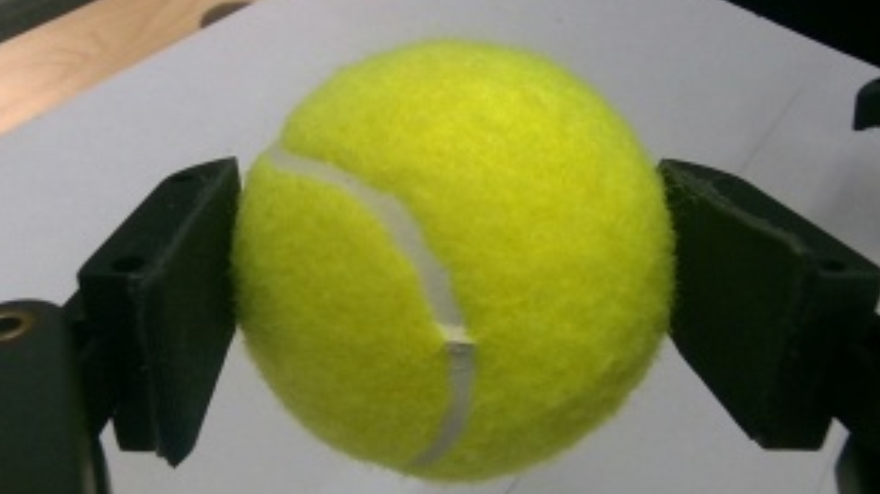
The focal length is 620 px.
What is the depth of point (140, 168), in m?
0.31
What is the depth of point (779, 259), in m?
0.08
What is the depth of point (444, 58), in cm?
7.4
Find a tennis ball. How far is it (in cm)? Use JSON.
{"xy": [452, 234], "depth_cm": 6.2}
